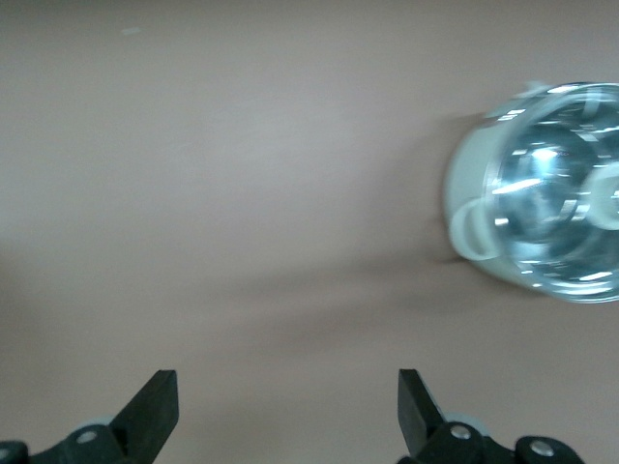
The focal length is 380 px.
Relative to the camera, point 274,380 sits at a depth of 57 centimeters.
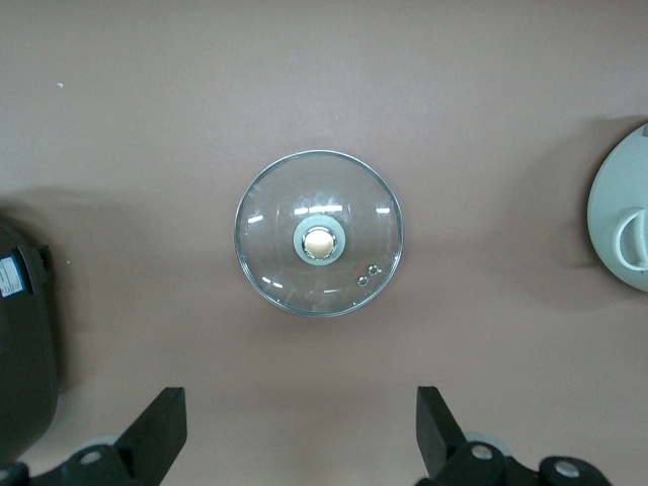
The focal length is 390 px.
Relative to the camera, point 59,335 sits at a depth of 60 centimeters.
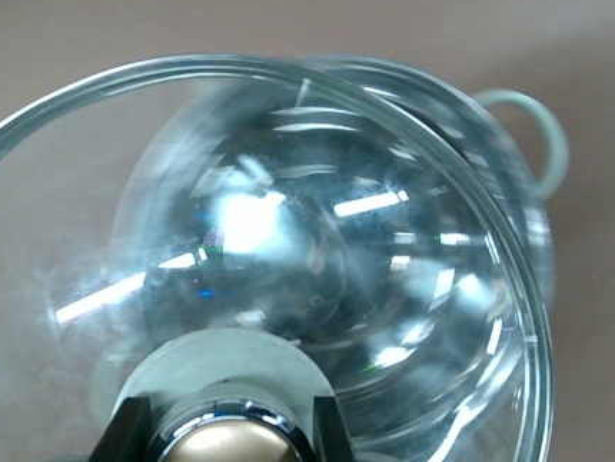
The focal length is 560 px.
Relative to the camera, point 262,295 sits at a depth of 19 centimeters.
